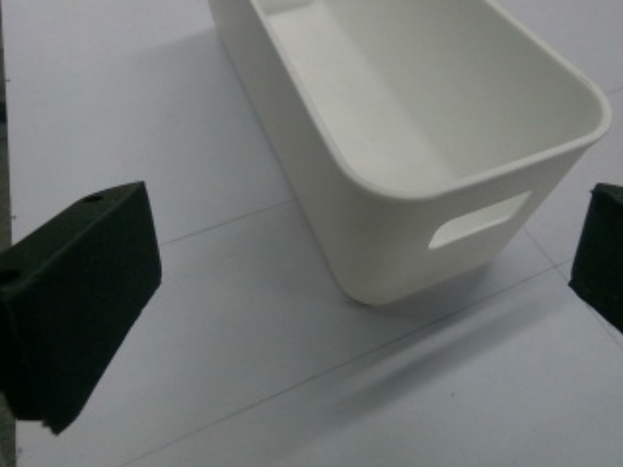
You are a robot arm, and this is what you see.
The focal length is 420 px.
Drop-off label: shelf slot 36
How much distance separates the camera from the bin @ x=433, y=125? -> 0.242 metres
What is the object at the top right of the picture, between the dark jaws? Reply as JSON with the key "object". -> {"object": "white plastic bin"}
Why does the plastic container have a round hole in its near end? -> The opening in its near end is an elongated slot, not a round hole.
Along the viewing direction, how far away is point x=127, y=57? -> 0.312 metres
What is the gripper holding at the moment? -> Nothing
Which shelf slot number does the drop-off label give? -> Slot 36
